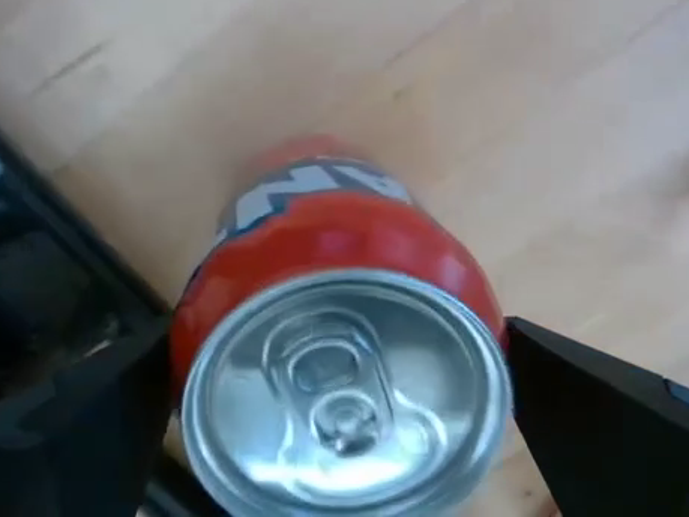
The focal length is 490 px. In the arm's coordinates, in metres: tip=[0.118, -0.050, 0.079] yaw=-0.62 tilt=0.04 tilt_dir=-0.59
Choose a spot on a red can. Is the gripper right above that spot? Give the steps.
Red can: at (341, 368)
Going straight down, the gripper lands at: (335, 336)
Gap right in the image ≈ -0.002 m
Gap up in the image ≈ 0.006 m (as if seen from straight overhead; perspective puts the point's pixel below the landing spot)
Image right, in the arm's axes = (cos(yaw), sin(yaw)) = (cos(-0.62), sin(-0.62)) = (0.814, -0.581)
Image up, in the arm's axes = (-sin(yaw), cos(yaw)) = (0.581, 0.814)
Move = gap right × image right + gap up × image up = -0.002 × (0.814, -0.581) + 0.006 × (0.581, 0.814) = (0.002, 0.006) m
Goal = tip + move = (0.118, -0.050) + (0.002, 0.006) = (0.120, -0.044) m
Distance to move = √(0.002² + 0.006²) = 0.006 m
Lined up (within 0.02 m)? 0.006 < 0.02, so yes
